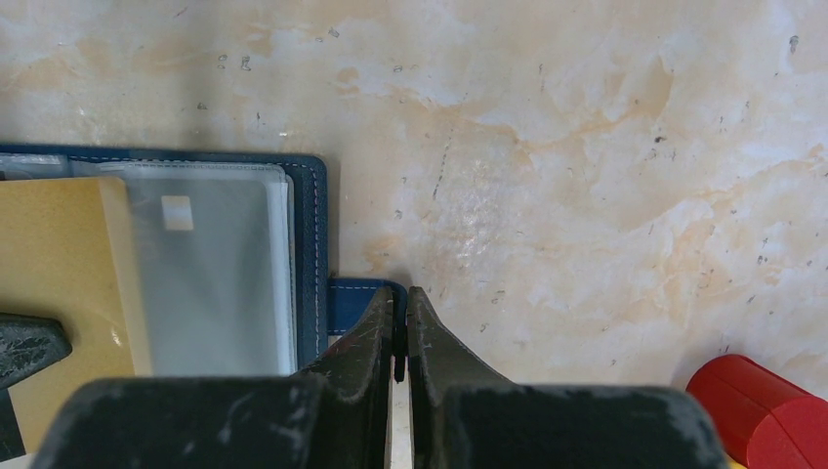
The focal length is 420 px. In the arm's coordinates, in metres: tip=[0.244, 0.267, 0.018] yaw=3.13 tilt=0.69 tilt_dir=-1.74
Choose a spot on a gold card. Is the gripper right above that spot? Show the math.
Gold card: pixel (60, 264)
Where the gripper would land: (401, 291)
Gap right in the picture ≈ -0.102 m
Gap up in the picture ≈ 0.016 m
Picture right, in the arm's axes = (cos(yaw), sin(yaw)) = (cos(3.13), sin(3.13)) = (-1.000, 0.012)
Picture up, in the arm's axes = (-sin(yaw), cos(yaw)) = (-0.012, -1.000)
Move = gap right * picture right + gap up * picture up = -0.102 * (-1.000, 0.012) + 0.016 * (-0.012, -1.000) = (0.102, -0.017) m
Target = tip + move = (0.244, 0.267) + (0.102, -0.017) = (0.346, 0.250) m
Distance to move = sqrt(0.102^2 + (-0.017)^2) = 0.103 m
Lined up (within 0.02 m)? 0.103 >= 0.02, so no
